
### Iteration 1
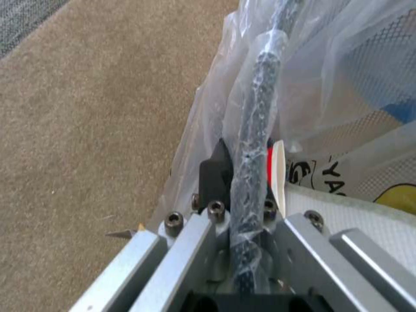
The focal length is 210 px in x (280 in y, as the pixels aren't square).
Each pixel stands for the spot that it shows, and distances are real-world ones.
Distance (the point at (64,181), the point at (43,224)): 5 cm
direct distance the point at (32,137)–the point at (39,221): 9 cm

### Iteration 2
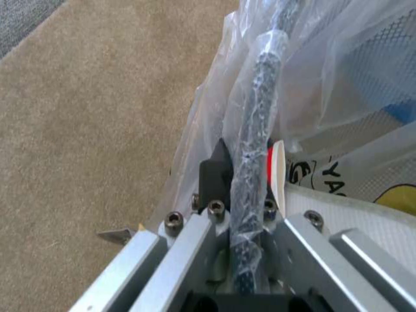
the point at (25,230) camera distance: 34 cm
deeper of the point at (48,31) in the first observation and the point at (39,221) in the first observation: the point at (48,31) in the first observation
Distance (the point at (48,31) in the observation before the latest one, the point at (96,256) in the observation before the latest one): 30 cm

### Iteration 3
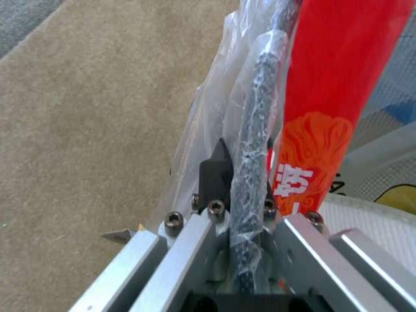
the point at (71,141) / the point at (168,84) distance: 24 cm
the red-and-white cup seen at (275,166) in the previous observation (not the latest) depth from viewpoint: 24 cm
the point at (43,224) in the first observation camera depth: 28 cm
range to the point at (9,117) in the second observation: 38 cm
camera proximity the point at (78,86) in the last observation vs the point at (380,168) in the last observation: the point at (380,168) in the last observation
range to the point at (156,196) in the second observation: 44 cm
